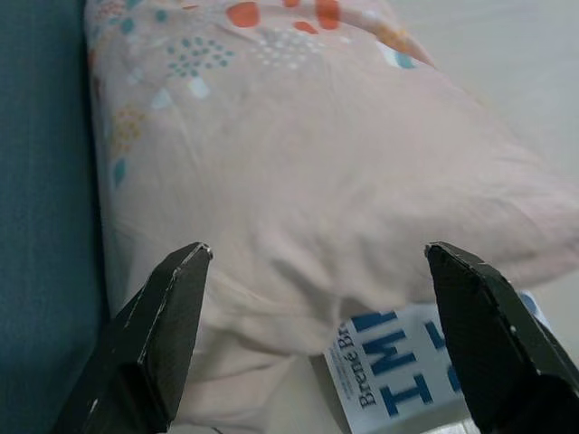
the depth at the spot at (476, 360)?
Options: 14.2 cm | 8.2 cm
8.2 cm
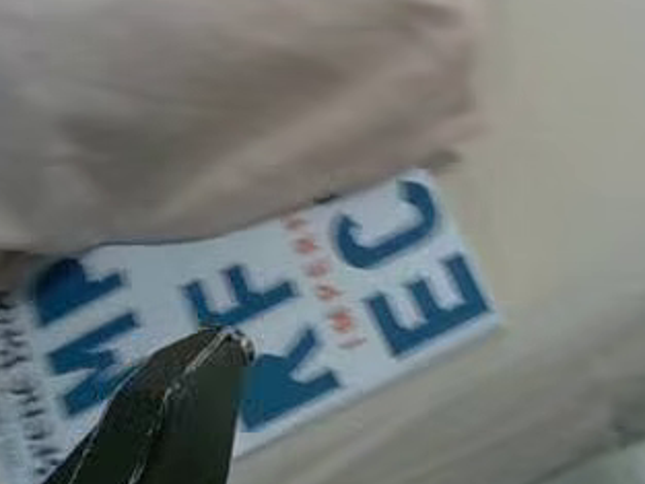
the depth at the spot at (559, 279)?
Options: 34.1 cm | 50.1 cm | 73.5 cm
34.1 cm
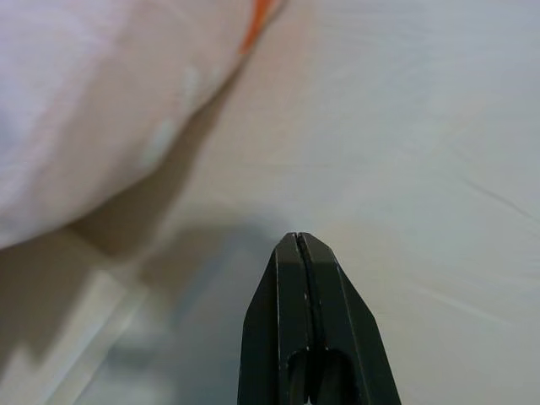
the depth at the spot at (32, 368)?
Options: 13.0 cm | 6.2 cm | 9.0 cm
13.0 cm
